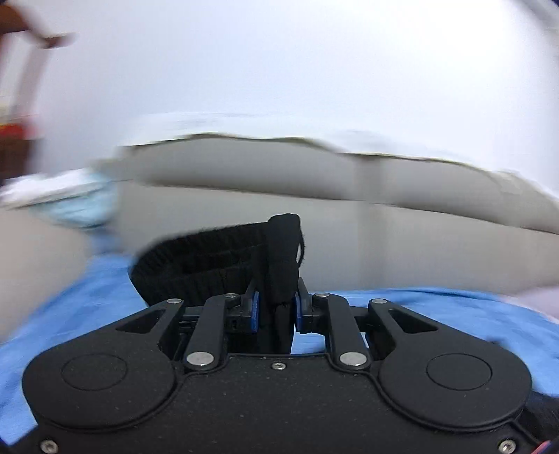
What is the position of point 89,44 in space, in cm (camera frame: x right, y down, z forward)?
(-82.3, -77.3, 70.7)

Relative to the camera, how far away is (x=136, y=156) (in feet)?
1.995

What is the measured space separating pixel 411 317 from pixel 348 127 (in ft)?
2.310

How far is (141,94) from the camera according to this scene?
2.514 ft

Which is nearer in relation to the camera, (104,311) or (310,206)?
(104,311)

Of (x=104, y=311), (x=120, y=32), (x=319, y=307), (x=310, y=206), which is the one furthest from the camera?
(x=120, y=32)

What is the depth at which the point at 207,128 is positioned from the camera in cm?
61.8

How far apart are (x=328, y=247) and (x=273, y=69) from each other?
0.548m

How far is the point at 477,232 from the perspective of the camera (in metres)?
0.625

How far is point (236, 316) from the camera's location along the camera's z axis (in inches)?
3.84

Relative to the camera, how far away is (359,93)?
0.705m

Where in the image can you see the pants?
(280, 258)

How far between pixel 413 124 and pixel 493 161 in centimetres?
40.5

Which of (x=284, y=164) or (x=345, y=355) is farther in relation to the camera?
(x=284, y=164)

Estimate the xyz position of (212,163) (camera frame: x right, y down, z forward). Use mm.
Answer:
(-158, -142, 606)

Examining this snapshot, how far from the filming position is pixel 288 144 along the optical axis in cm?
62.4

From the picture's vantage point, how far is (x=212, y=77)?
0.718m

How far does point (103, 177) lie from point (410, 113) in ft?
3.229
